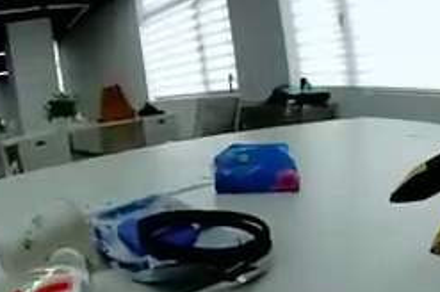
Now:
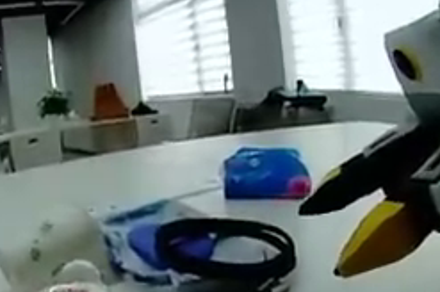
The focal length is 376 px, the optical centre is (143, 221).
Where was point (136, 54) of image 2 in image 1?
[141, 55]
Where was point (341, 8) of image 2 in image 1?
[342, 4]
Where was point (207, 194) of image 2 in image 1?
[199, 190]
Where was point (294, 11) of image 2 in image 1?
[297, 9]
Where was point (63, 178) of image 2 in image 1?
[63, 178]
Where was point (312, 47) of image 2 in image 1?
[315, 44]
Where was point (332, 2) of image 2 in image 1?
out of view
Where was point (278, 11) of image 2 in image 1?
[281, 9]
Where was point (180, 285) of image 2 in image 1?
[156, 269]
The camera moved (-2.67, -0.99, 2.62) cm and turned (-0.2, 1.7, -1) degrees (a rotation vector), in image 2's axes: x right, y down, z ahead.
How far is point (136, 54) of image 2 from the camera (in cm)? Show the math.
In image 1: (141, 55)
Lens distortion: too large to triangulate
Depth ~ 456.4 cm
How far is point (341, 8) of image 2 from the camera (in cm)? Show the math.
In image 1: (342, 4)
Lens distortion: too large to triangulate
Depth ~ 204.7 cm
